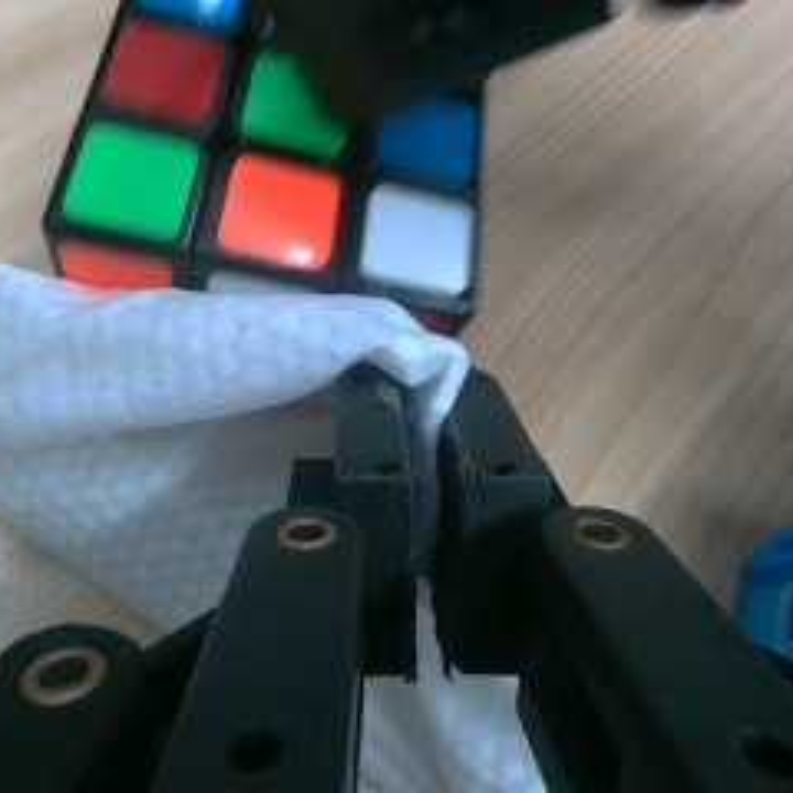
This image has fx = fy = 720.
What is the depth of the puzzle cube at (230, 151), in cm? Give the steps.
Physical span ≈ 5.6 cm
Endpoints: (75, 132), (478, 183)
Span in the image = √((478 - 75)² + (183 - 132)²) = 406 px
Depth = focal length × physical span / span in the image = 720 × 5.6 / 406 = 9.9 cm
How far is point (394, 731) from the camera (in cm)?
10.0
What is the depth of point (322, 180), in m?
0.100
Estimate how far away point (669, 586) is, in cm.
6.1
